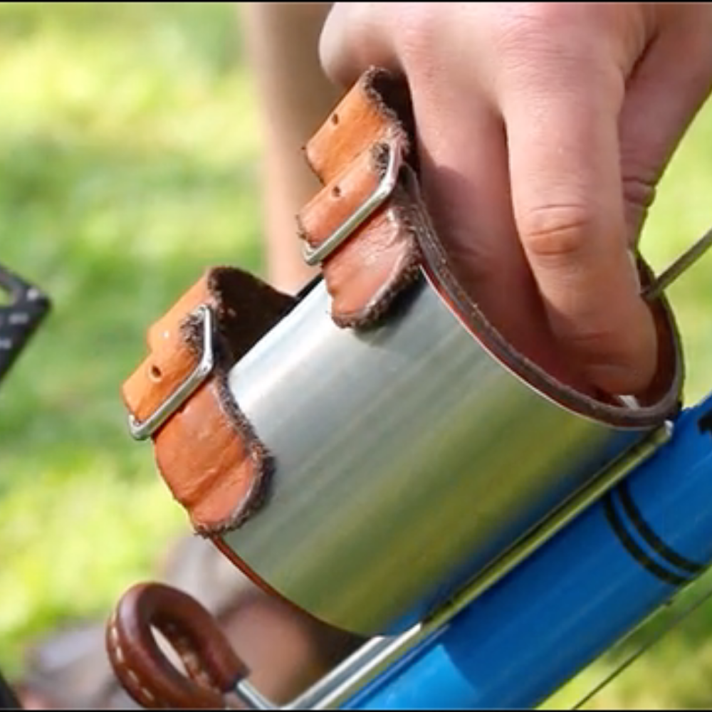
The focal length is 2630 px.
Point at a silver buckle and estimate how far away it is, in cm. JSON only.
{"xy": [183, 388], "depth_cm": 49.1}
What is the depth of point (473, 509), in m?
0.480
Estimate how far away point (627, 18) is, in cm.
45.6
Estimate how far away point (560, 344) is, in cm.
47.8
